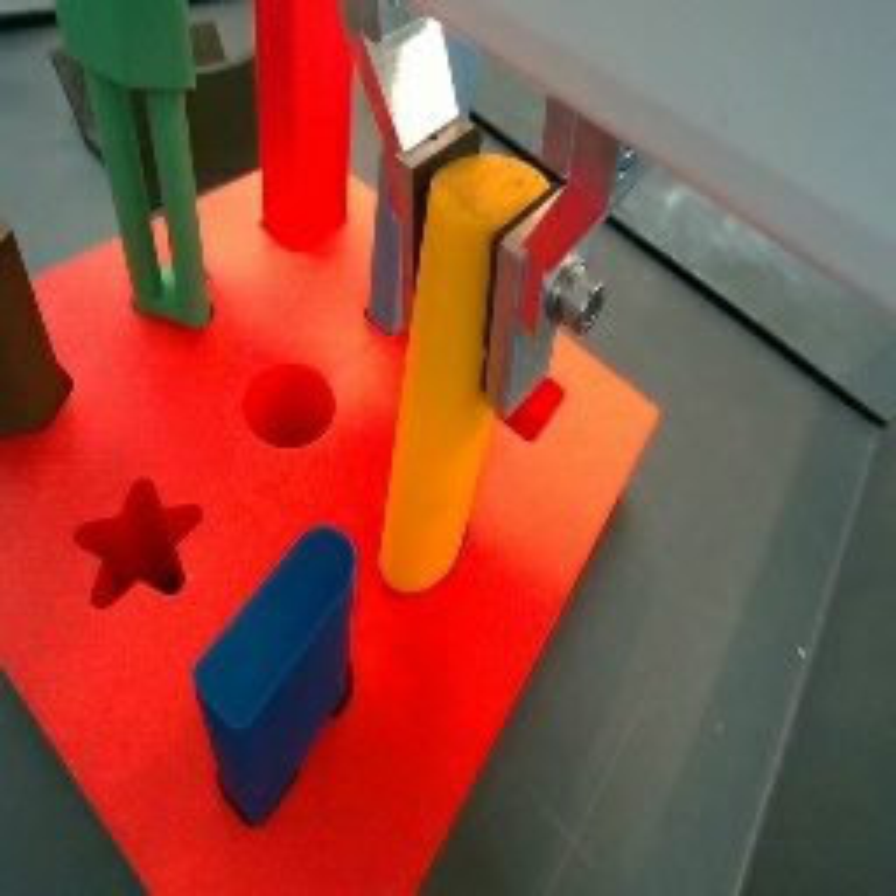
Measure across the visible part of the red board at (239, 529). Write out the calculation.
True span ≈ 17.4 cm
Edge pixels: (51, 431), (523, 677)
Span in pixels = sqrt((523 - 51)^2 + (677 - 431)^2) = 532 px
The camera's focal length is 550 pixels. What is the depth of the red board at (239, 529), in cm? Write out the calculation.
Depth = focal length * true span / span in pixels = 550 * 17.4 / 532 = 18.0 cm
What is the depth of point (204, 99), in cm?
34.2
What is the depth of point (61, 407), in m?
0.20
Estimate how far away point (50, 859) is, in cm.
17.0
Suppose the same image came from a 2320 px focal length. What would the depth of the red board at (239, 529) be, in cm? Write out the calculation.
Depth = focal length * true span / span in pixels = 2320 * 17.4 / 532 = 75.9 cm
